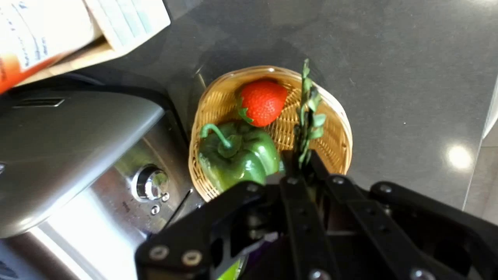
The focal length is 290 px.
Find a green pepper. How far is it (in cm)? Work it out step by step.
Pixel: (239, 158)
Opposite edges: (199, 160), (274, 146)
Size in pixels = √((274 - 199)² + (160 - 146)²) = 76 px
Physical size ≈ 8.0 cm
Distance = focal length × physical size / size in pixels = 290 × 8.0 / 76 = 30.5 cm
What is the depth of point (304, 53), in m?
0.275
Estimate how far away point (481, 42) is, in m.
0.228
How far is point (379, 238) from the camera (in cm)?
8.5
